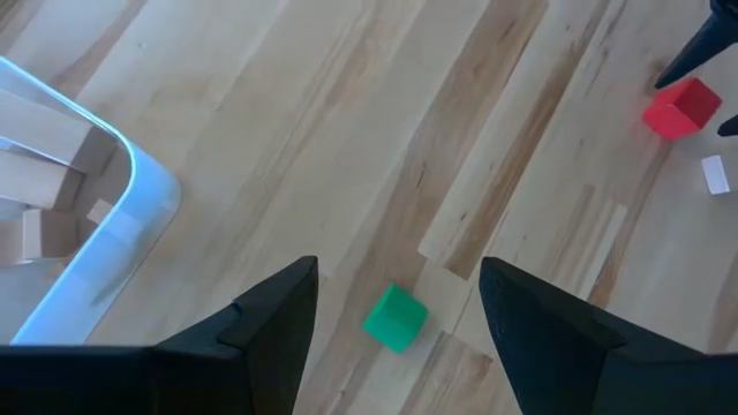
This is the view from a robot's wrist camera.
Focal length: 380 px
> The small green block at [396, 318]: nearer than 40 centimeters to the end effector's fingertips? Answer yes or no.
Yes
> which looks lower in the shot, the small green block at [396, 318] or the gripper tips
The small green block at [396, 318]
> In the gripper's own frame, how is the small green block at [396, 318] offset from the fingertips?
0.6 centimeters right, 10.0 centimeters down and 11.7 centimeters forward
